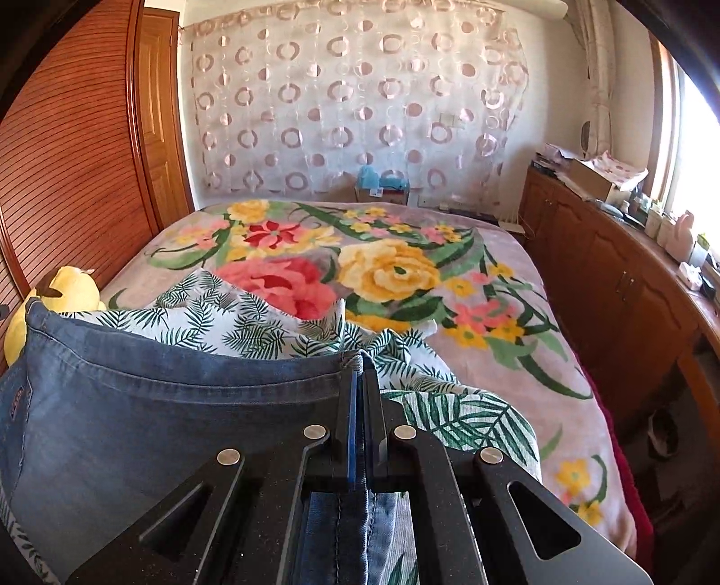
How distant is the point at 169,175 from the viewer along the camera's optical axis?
1.478 m

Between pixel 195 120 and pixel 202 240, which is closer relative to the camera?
pixel 202 240

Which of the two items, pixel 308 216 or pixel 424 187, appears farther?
pixel 424 187

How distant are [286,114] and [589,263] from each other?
6.400 feet

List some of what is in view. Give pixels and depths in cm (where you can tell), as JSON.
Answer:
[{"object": "pants", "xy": [157, 418]}, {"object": "floral blanket", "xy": [405, 269], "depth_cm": 72.2}, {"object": "wooden cabinet", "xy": [607, 269]}, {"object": "leaf-print sheet", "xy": [234, 315]}]

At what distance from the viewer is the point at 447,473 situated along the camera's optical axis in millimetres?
62

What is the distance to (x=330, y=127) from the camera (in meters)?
1.548

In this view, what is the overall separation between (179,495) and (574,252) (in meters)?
1.592

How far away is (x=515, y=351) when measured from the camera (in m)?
0.497

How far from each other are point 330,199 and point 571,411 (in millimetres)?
1848

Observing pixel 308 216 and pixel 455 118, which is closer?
pixel 308 216

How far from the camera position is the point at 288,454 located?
0.070 metres

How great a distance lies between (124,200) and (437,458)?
1.333m

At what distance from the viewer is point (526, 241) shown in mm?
1583

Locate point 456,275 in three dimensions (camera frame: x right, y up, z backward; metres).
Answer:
(0.264, 0.092, -0.713)

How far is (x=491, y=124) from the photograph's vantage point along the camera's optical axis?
4.413ft

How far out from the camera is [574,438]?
33.1 centimetres

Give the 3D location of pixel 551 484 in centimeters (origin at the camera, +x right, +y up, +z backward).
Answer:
(28.3, -25.3, -27.9)
